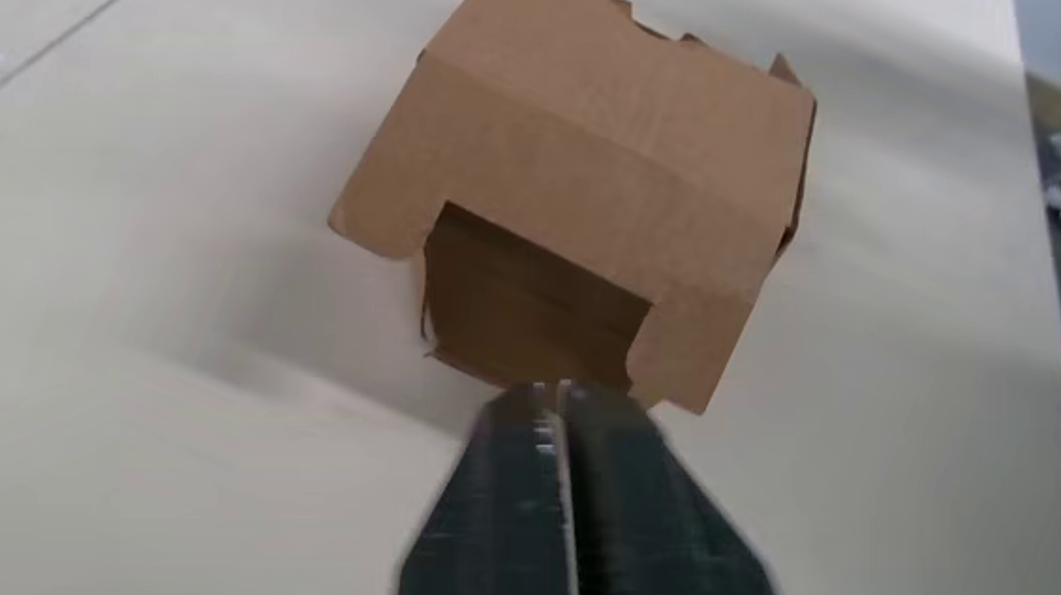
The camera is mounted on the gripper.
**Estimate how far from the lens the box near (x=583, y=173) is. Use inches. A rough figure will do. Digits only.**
7

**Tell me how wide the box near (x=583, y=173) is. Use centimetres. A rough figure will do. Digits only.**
10

